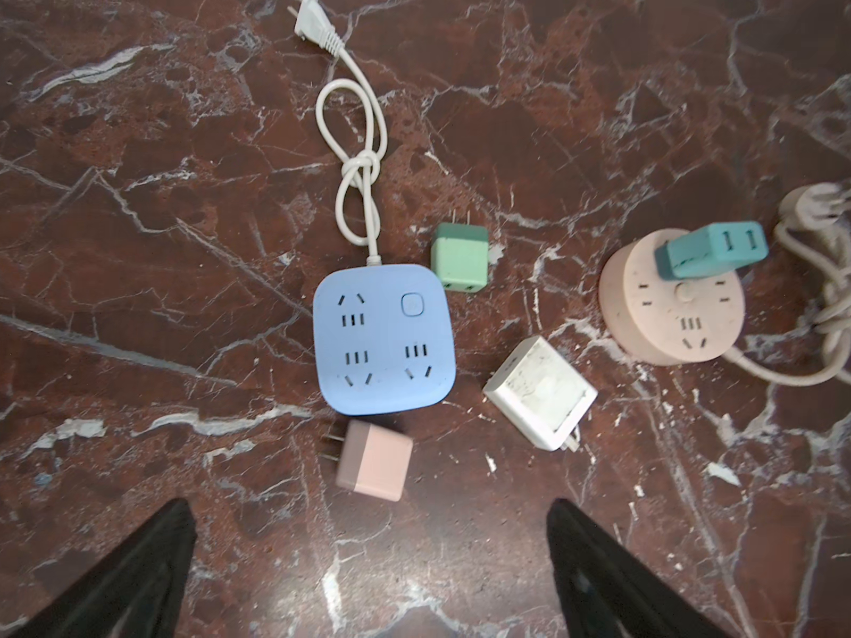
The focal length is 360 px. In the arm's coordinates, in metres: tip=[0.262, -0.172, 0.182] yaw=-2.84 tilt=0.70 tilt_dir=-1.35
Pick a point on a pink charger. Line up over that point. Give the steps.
Pink charger: pixel (376, 461)
Spot straight below the gripper: (352, 454)
Offset right in the picture ≈ 0.016 m
Offset up in the picture ≈ -0.004 m
Picture right, in the arm's axes = (cos(yaw), sin(yaw)) = (cos(-2.84), sin(-2.84)) = (-0.955, -0.297)
Picture up, in the arm's axes = (-sin(yaw), cos(yaw)) = (0.297, -0.955)
Move = offset right × picture right + offset up × picture up = 0.016 × (-0.955, -0.297) + (-0.004) × (0.297, -0.955) = (-0.016, -0.001) m
New position = tip + move = (0.262, -0.172) + (-0.016, -0.001) = (0.246, -0.173) m
Length of the move = √((-0.016)² + (-0.001)²) = 0.016 m
Lined up to begin with (within 0.02 m)? 0.016 < 0.02, so yes
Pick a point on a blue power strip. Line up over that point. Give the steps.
Blue power strip: pixel (385, 337)
Spot straight below the gripper: (352, 454)
Offset right in the picture ≈ 0.022 m
Offset up in the picture ≈ 0.074 m
Picture right, in the arm's axes = (cos(yaw), sin(yaw)) = (cos(-2.84), sin(-2.84)) = (-0.955, -0.297)
Picture up, in the arm's axes = (-sin(yaw), cos(yaw)) = (0.297, -0.955)
Move = offset right × picture right + offset up × picture up = 0.022 × (-0.955, -0.297) + 0.074 × (0.297, -0.955) = (0.001, -0.077) m
New position = tip + move = (0.262, -0.172) + (0.001, -0.077) = (0.263, -0.249) m
Length of the move = √(0.001² + (-0.077)²) = 0.077 m
Lined up to begin with (within 0.02 m)? 0.077 ≥ 0.02, so no
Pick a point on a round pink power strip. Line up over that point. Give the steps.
Round pink power strip: pixel (672, 321)
Spot straight below the gripper: (352, 454)
Offset right in the picture ≈ 0.244 m
Offset up in the picture ≈ 0.088 m
Picture right, in the arm's axes = (cos(yaw), sin(yaw)) = (cos(-2.84), sin(-2.84)) = (-0.955, -0.297)
Picture up, in the arm's axes = (-sin(yaw), cos(yaw)) = (0.297, -0.955)
Move = offset right × picture right + offset up × picture up = 0.244 × (-0.955, -0.297) + 0.088 × (0.297, -0.955) = (-0.207, -0.157) m
New position = tip + move = (0.262, -0.172) + (-0.207, -0.157) = (0.055, -0.329) m
Length of the move = √((-0.207)² + (-0.157)²) = 0.260 m
Lined up to begin with (within 0.02 m)? 0.260 ≥ 0.02, so no
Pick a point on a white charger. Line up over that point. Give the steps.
White charger: pixel (539, 392)
Spot straight below the gripper: (352, 454)
Offset right in the picture ≈ 0.131 m
Offset up in the picture ≈ 0.039 m
Picture right, in the arm's axes = (cos(yaw), sin(yaw)) = (cos(-2.84), sin(-2.84)) = (-0.955, -0.297)
Picture up, in the arm's axes = (-sin(yaw), cos(yaw)) = (0.297, -0.955)
Move = offset right × picture right + offset up × picture up = 0.131 × (-0.955, -0.297) + 0.039 × (0.297, -0.955) = (-0.114, -0.076) m
New position = tip + move = (0.262, -0.172) + (-0.114, -0.076) = (0.148, -0.248) m
Length of the move = √((-0.114)² + (-0.076)²) = 0.137 m
Lined up to begin with (within 0.02 m)? 0.137 ≥ 0.02, so no
